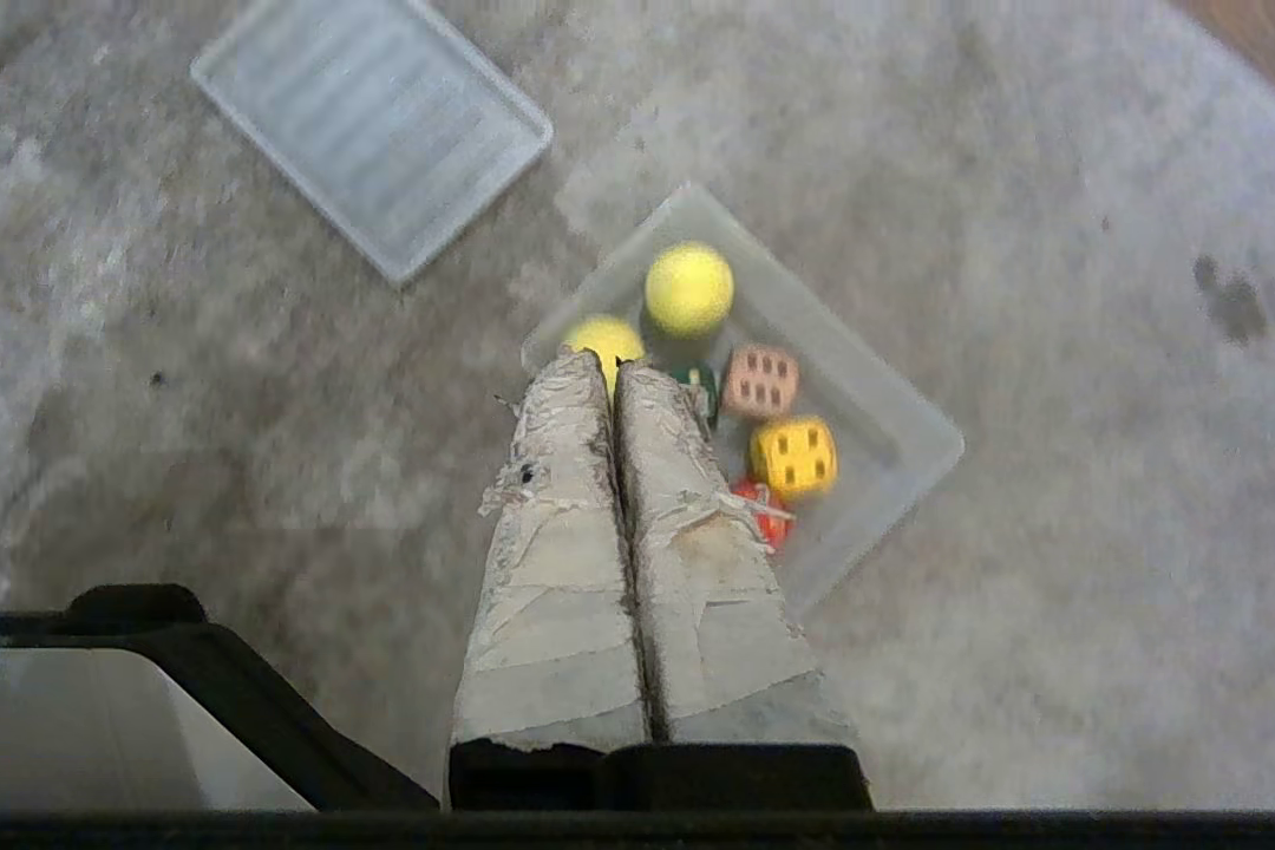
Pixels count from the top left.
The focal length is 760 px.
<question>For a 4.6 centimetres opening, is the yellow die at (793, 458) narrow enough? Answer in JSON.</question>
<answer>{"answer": false}</answer>
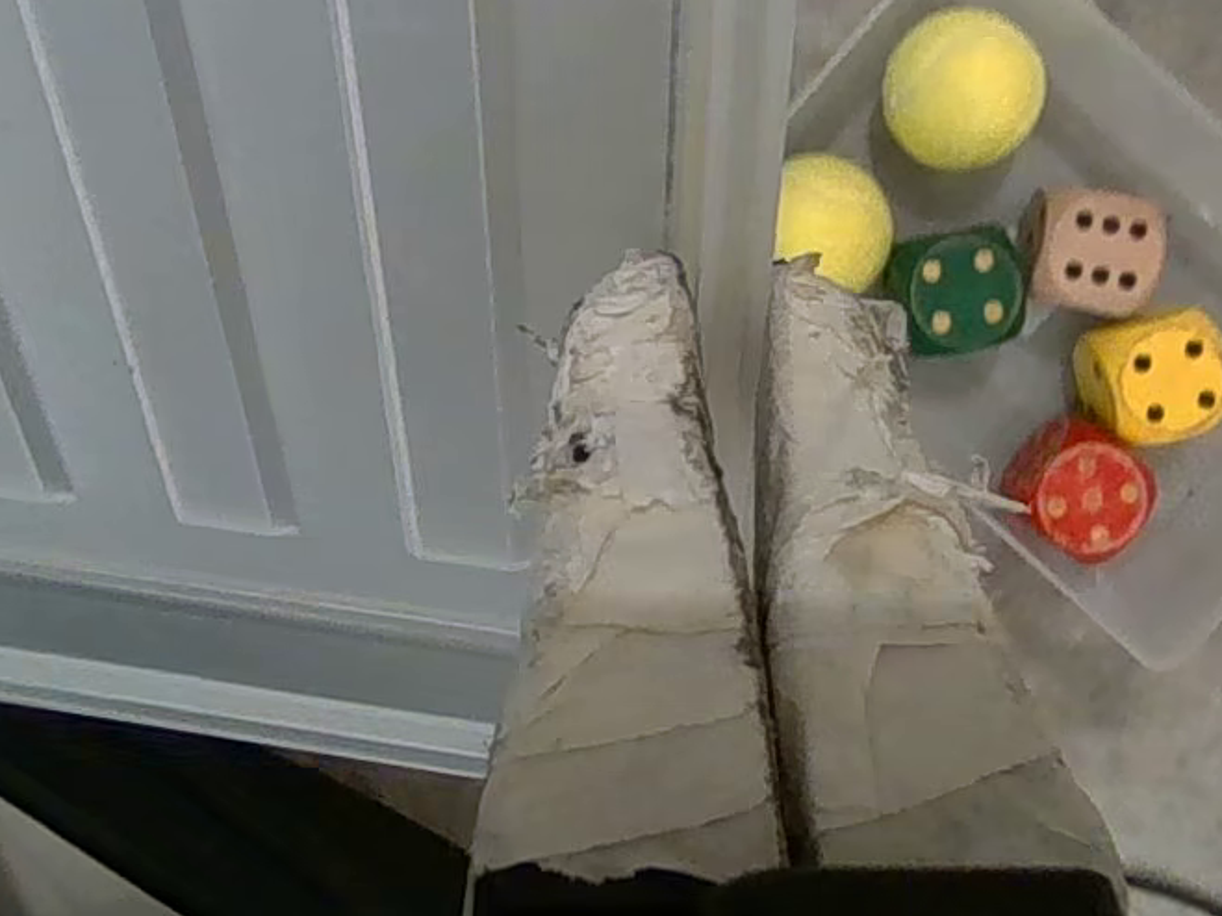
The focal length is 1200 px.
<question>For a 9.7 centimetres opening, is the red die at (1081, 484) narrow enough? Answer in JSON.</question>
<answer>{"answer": true}</answer>
